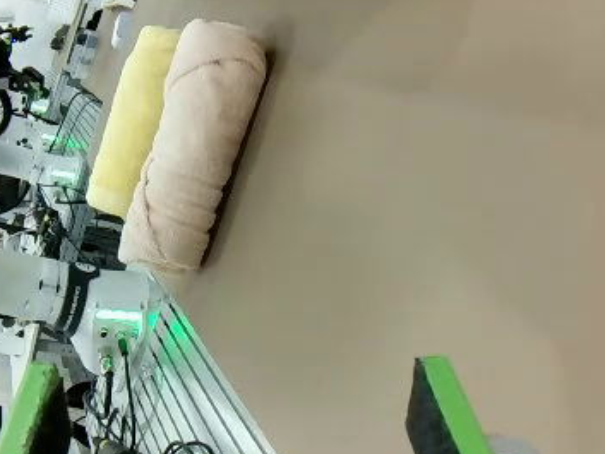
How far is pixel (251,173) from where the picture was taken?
~19 inches.
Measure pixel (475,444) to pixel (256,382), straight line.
~12 inches.
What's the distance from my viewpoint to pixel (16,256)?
~37 inches.
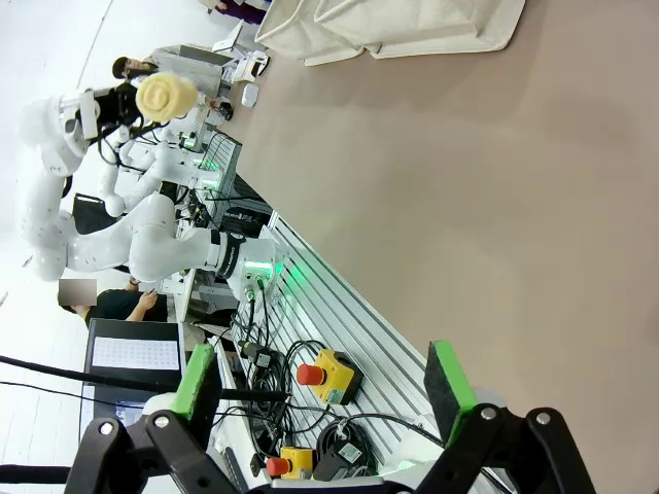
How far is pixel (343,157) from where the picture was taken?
~22 inches.
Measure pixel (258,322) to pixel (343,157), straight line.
~25 inches.
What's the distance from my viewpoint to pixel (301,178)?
~26 inches.
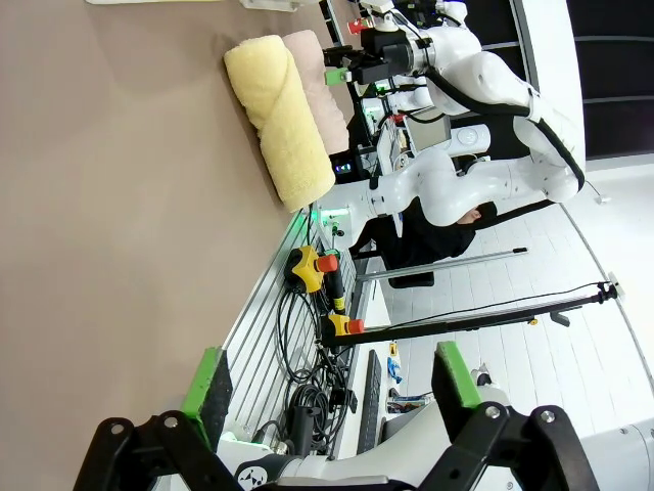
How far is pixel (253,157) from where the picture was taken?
~17 inches.
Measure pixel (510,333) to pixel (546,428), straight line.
~104 inches.
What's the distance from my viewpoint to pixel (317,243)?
~39 inches.
